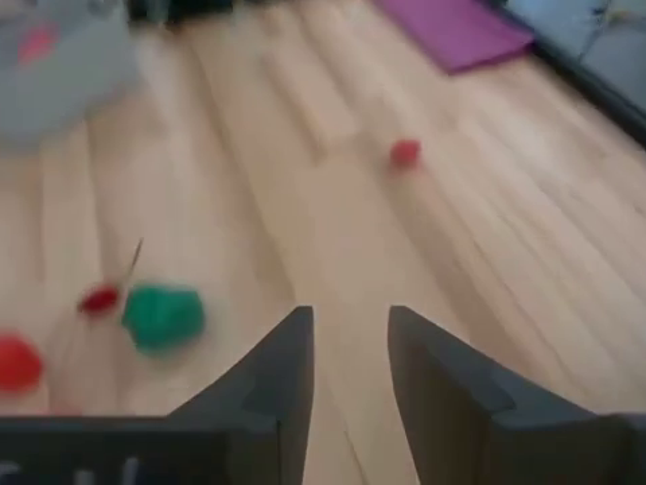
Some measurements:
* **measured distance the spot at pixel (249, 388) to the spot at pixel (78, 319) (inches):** 13
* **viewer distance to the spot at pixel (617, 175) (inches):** 17
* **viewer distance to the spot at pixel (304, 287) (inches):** 14
